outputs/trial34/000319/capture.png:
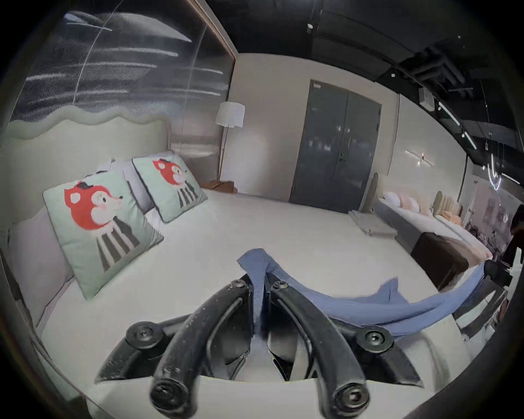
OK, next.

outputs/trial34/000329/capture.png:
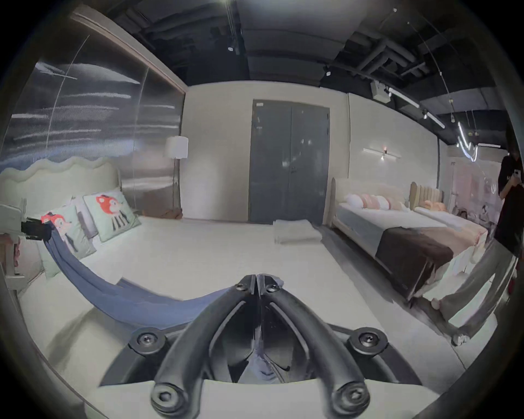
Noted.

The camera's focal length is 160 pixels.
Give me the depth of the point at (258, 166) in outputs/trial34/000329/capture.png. The camera is 2.67 m from the point at (258, 166) in outputs/trial34/000329/capture.png.
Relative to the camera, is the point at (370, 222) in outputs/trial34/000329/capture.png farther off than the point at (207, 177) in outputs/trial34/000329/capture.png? no
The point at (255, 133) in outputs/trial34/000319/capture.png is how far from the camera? Depth: 2.46 m.
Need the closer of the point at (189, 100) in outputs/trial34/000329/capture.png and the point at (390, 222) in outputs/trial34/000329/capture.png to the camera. Going with the point at (390, 222) in outputs/trial34/000329/capture.png.
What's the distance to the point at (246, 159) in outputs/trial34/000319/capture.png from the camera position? That's 2.64 m.
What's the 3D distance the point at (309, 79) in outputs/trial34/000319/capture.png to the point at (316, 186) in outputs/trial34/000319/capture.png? Looks like 1.97 m.
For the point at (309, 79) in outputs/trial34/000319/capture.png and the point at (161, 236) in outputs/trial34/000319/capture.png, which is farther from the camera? The point at (309, 79) in outputs/trial34/000319/capture.png, I'd say.
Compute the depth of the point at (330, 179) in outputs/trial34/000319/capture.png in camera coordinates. It's about 2.61 m away.
